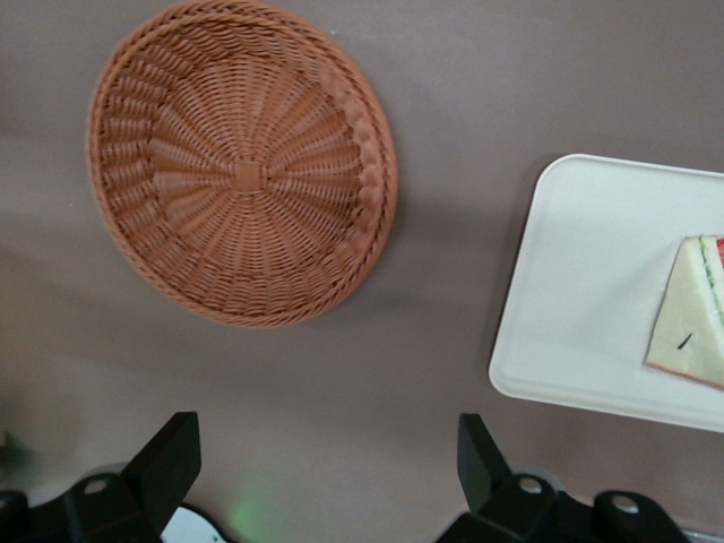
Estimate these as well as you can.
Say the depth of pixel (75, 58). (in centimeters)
43.1 cm

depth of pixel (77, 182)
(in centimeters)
47.7 cm

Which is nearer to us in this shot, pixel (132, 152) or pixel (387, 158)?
pixel (387, 158)

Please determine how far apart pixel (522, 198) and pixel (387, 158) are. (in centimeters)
14.6 cm

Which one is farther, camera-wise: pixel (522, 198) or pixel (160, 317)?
pixel (160, 317)

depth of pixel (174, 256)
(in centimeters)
46.3 cm

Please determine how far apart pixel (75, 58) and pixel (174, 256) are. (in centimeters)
21.4 cm

